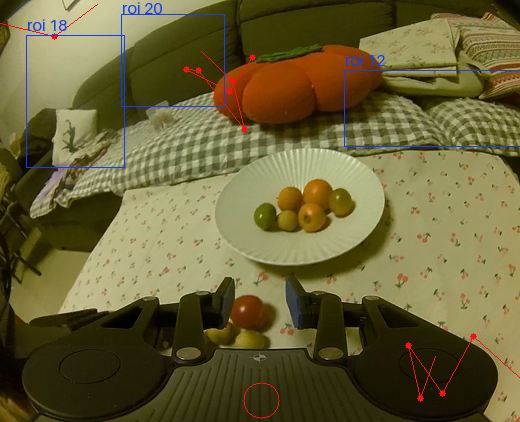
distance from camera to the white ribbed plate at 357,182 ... 30.2 cm.
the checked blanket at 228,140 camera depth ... 45.1 cm.
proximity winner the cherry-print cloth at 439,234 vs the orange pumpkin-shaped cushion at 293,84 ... The cherry-print cloth.
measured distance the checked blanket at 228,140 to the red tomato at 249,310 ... 34.2 cm.
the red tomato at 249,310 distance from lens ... 21.9 cm.
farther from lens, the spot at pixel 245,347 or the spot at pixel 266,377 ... The spot at pixel 245,347.
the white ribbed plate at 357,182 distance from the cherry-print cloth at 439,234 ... 12.8 cm.
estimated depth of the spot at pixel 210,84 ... 83.5 cm.
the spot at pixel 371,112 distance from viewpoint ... 38.7 cm.
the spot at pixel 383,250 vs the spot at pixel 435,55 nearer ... The spot at pixel 383,250.
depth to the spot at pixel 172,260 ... 34.2 cm.
